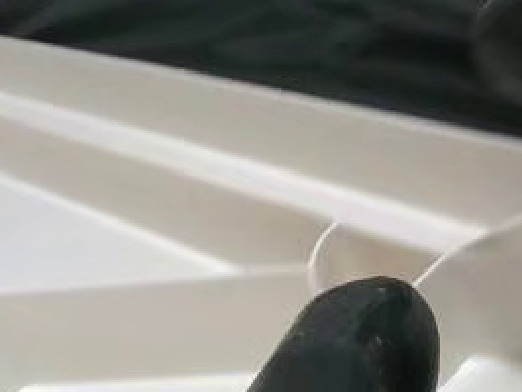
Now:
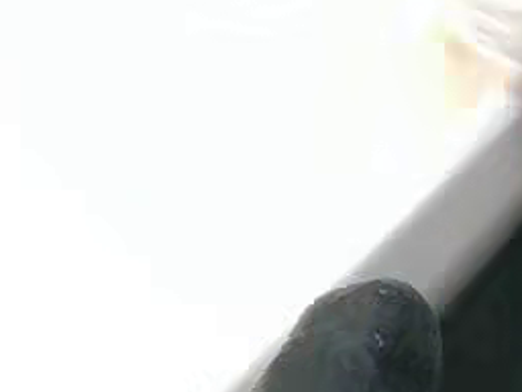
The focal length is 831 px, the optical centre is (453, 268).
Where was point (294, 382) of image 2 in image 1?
on the gripper
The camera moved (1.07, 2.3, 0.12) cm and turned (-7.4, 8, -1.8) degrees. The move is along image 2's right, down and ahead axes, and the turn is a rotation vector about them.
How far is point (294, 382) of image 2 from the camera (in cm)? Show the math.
Same point in image 1: it moves with the camera, so can't triangulate
Depth by eye ≈ 7.1 cm
